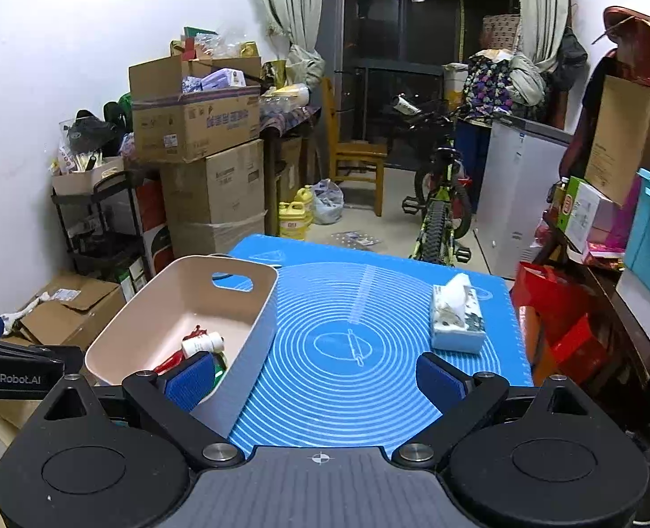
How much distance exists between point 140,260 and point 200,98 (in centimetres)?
69.0

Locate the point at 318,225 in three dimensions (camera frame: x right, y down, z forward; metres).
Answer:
(-0.041, -0.239, 2.046)

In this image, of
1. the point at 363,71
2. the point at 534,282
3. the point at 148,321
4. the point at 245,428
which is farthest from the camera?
the point at 363,71

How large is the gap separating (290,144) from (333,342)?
1447mm

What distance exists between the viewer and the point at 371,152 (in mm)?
2065

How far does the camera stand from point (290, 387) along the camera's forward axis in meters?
0.47

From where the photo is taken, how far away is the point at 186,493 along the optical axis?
1.69 inches

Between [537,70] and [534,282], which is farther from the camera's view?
[537,70]

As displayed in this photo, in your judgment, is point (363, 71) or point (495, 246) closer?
point (495, 246)

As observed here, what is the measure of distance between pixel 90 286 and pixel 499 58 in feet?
8.22

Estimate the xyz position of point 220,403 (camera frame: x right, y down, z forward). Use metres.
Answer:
(-0.115, 0.152, 0.331)

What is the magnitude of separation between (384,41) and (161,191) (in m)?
2.62

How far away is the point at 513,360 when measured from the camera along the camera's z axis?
20.14 inches

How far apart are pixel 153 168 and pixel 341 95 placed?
69.92 inches

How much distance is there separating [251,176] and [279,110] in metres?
0.35

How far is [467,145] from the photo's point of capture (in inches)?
80.14

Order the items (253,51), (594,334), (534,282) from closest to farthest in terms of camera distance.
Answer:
(594,334), (534,282), (253,51)

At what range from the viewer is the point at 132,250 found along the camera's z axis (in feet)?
3.79

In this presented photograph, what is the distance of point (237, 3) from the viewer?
1.67 metres

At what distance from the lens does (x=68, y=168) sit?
0.88 metres

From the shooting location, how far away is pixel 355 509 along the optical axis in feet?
0.14

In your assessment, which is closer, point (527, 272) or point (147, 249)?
point (527, 272)

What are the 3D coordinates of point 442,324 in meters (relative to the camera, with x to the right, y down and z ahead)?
(0.196, 0.099, 0.528)
